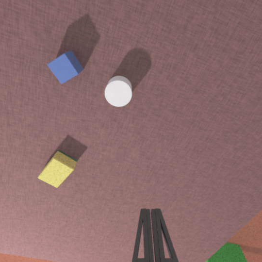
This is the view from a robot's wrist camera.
<question>Is the sponge at (57, 169) out past 1000 mm from the camera? True or false?</question>
<answer>False.</answer>
<question>Measure how far the cylinder at (118, 91) and the sponge at (57, 169) are from each other. Answer in millimeters. Reply in plain English.</question>
<answer>Close to 267 mm.</answer>
<question>Give me the range from the camera to the spot at (63, 187). Answer in millimeters. Reply in plain English.</question>
<answer>Roughly 564 mm.</answer>
<question>How far is the spot at (59, 201) from where the picture was taken in millimeters? Reply in plain English.</question>
<answer>That's 596 mm.</answer>
